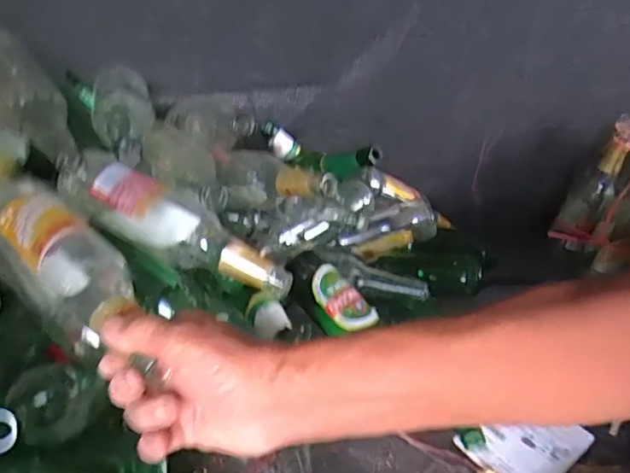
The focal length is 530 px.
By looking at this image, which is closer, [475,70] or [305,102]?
[305,102]

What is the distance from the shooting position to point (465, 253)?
2.880 feet

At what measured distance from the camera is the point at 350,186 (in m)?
0.834

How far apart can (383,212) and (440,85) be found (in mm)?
373

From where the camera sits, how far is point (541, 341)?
308 millimetres

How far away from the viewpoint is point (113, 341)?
352 millimetres

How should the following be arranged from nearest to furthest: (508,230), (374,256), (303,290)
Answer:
1. (303,290)
2. (374,256)
3. (508,230)

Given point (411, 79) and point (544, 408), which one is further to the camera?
point (411, 79)

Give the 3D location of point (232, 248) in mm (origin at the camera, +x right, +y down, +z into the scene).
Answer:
(-83, 12, 539)

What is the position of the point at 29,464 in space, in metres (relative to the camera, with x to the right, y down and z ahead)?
(-0.223, 0.178, 0.417)

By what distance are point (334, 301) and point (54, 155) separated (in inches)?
14.29

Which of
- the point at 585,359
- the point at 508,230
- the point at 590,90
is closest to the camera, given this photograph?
the point at 585,359

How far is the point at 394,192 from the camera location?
91.8cm

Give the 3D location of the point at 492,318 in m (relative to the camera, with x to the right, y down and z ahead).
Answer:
(0.108, 0.049, 0.323)

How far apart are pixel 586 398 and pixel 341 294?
0.393 metres

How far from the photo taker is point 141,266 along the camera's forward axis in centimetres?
59.5

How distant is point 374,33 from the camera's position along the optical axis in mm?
979

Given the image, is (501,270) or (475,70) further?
(475,70)

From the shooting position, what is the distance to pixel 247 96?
0.873m

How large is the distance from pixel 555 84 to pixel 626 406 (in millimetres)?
847

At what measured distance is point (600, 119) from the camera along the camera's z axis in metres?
1.081

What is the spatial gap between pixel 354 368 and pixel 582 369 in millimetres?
132

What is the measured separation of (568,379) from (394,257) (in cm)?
53.3
